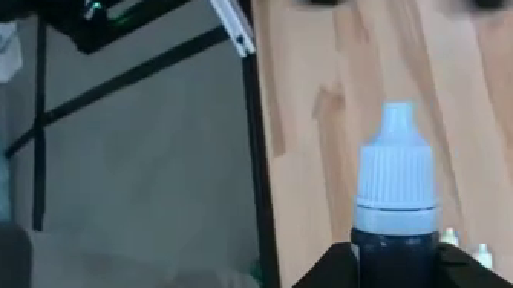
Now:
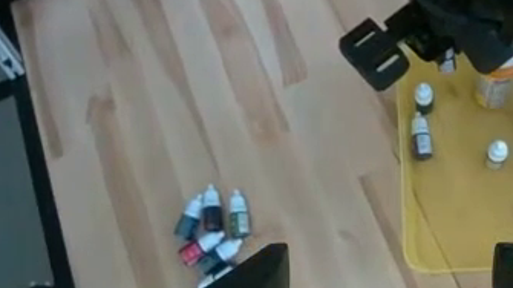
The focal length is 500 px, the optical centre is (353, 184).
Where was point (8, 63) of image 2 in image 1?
[240, 40]
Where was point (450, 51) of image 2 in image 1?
out of view
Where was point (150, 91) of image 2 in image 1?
[387, 91]
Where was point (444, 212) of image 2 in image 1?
out of view
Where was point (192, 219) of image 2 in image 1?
hidden
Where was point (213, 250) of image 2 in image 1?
out of view
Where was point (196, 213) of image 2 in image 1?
hidden
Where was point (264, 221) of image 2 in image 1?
out of view
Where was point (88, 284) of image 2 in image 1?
out of view
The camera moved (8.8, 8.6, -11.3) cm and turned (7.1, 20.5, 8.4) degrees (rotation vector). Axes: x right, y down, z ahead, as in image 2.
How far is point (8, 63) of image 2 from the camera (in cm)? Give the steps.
Match in image 1: (240, 40)
Lens distortion: too large to triangulate
Depth by eye ~ 60.2 cm
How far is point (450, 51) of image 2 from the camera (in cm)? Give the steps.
Match in image 1: out of view, so can't triangulate
Depth by eye ~ 42.7 cm
